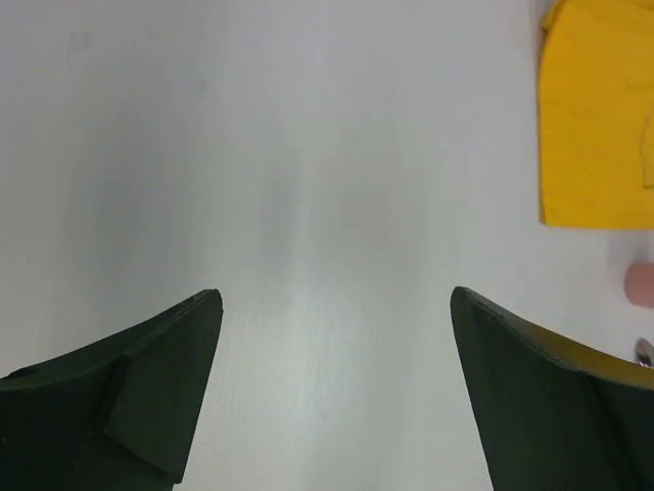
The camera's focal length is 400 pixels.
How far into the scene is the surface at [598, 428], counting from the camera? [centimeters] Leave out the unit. 6.5
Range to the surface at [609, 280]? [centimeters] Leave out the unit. 53.7
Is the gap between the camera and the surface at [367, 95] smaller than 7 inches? no
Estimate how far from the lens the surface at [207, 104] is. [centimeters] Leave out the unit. 33.3
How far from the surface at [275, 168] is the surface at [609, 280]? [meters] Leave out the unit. 0.479
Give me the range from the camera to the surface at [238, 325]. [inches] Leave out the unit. 13.4
